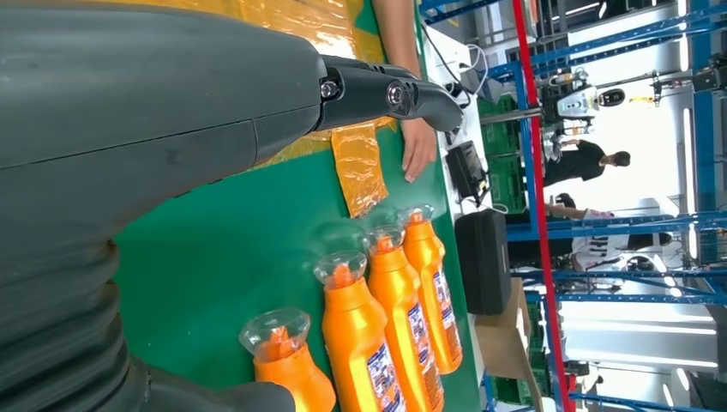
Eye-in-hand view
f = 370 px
The depth of the point at (123,239) is 24.7 centimeters.
The camera sees the point at (135,343) at a depth of 24.6 centimeters.
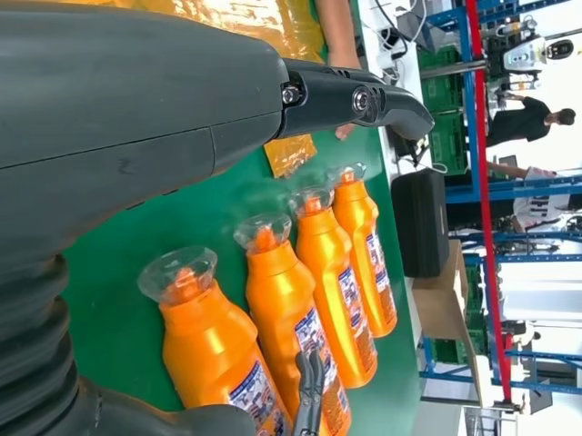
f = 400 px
The depth of the point at (187,288) is 31.1 centimeters.
The camera sees the point at (198,323) at a depth of 31.6 centimeters.
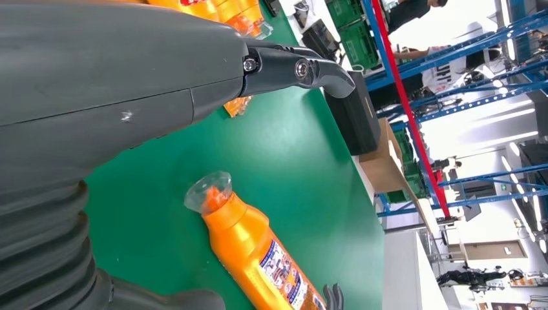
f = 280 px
The depth of the point at (208,201) is 31.9 centimeters.
The camera sees the point at (189,183) at a depth of 34.4 centimeters.
